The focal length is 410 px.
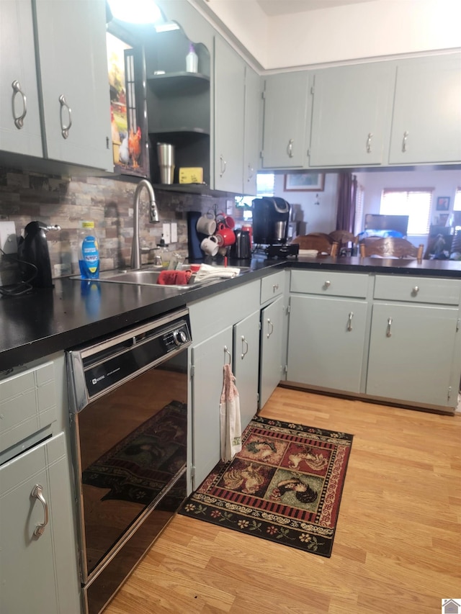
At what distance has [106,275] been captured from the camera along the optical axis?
6.09 ft

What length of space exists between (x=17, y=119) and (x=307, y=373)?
7.24ft

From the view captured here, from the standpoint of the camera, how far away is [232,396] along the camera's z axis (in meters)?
1.83

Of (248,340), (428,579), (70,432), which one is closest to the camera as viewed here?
(70,432)

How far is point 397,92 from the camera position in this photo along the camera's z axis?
2.63 m

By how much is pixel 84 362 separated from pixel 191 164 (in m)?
1.64

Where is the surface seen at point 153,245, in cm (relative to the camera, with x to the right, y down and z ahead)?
(-43, -35, 230)

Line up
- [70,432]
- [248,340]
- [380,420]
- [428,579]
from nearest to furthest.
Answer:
[70,432] → [428,579] → [248,340] → [380,420]

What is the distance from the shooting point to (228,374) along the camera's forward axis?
1.81 m

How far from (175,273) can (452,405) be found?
1927mm

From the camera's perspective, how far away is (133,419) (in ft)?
3.86

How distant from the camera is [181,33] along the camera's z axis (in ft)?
6.41

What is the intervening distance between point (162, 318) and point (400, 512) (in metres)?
1.27

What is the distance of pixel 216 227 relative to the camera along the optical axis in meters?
2.64

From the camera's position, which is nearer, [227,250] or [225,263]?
[225,263]

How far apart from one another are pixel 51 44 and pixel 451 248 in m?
5.81

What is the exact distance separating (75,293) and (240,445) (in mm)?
1035

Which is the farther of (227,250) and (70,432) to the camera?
(227,250)

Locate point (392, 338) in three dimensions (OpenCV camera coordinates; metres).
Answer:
(1.00, 0.20, 2.52)

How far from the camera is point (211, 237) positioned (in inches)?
102

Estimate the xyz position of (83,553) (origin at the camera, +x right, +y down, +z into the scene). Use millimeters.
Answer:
(-370, 622, 1033)

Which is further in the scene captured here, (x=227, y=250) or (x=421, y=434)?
(x=227, y=250)

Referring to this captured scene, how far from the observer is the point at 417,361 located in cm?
250
